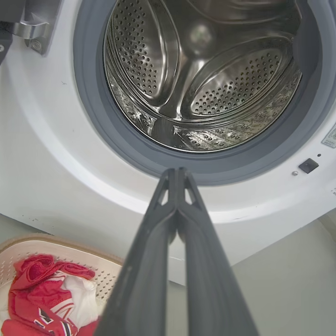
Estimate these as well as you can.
Query: Assess if the point at (324, 46) is at a larger distance from the camera than the point at (252, 179). True or false?
Result: false
Query: Assess if the point at (204, 179) is at a larger distance from the camera than the point at (327, 319). True or false?
Result: false
Query: Assess if the point at (332, 228) is at a larger distance from the camera than the washing machine located at (23, 140). True or false?
Result: true
Query: Assess if the point at (101, 185) is at a larger distance from the camera than the point at (189, 134). True or false?
Result: false
Query: How far is the washing machine located at (23, 140) away from the point at (204, 179)? Roughly is fine.
Result: 0.29 metres
